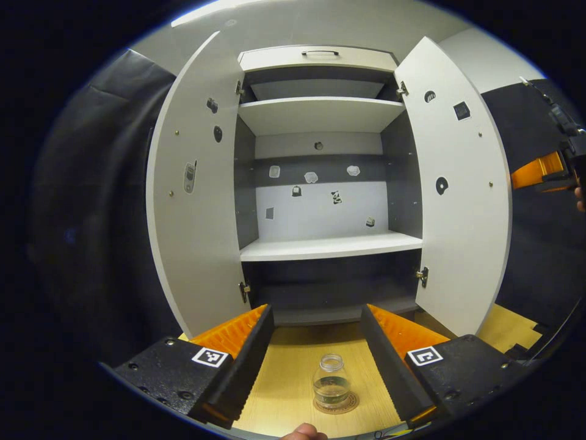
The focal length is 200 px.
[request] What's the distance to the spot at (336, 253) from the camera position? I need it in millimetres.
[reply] 427 mm
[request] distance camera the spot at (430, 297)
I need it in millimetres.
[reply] 350 mm
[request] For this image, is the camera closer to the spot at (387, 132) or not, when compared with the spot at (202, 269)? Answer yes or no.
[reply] no
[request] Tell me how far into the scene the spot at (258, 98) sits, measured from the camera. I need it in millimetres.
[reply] 633 mm
